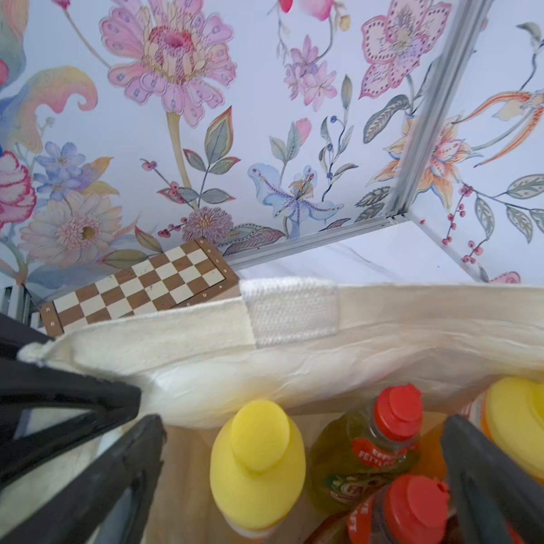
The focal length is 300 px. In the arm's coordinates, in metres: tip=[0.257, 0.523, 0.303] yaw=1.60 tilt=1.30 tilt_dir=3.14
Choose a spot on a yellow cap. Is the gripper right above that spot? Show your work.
Yellow cap: at (259, 454)
Spot straight below the gripper: (286, 495)
Offset right in the picture ≈ -0.014 m
Offset up in the picture ≈ 0.008 m
Picture right, in the arm's axes = (cos(yaw), sin(yaw)) = (cos(1.60), sin(1.60)) = (-0.029, 1.000)
Picture up, in the arm's axes = (-sin(yaw), cos(yaw)) = (-1.000, -0.029)
Move = offset right · picture right + offset up · picture up = -0.014 · (-0.029, 1.000) + 0.008 · (-1.000, -0.029) = (-0.008, -0.014) m
Target = tip + move = (0.257, 0.523) + (-0.008, -0.014) = (0.249, 0.509) m
Distance to move = √((-0.008)² + (-0.014)²) = 0.016 m
Lined up (within 0.02 m)? 0.016 < 0.02, so yes
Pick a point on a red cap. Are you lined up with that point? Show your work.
Red cap: at (398, 412)
Spot straight below the gripper: (286, 495)
Offset right in the picture ≈ 0.069 m
Offset up in the picture ≈ 0.045 m
Picture right, in the arm's axes = (cos(yaw), sin(yaw)) = (cos(1.60), sin(1.60)) = (-0.029, 1.000)
Picture up, in the arm's axes = (-sin(yaw), cos(yaw)) = (-1.000, -0.029)
Move = offset right · picture right + offset up · picture up = 0.069 · (-0.029, 1.000) + 0.045 · (-1.000, -0.029) = (-0.047, 0.068) m
Target = tip + move = (0.257, 0.523) + (-0.047, 0.068) = (0.210, 0.591) m
Distance to move = √((-0.047)² + 0.068²) = 0.083 m
Lined up (within 0.02 m)? 0.083 ≥ 0.02, so no
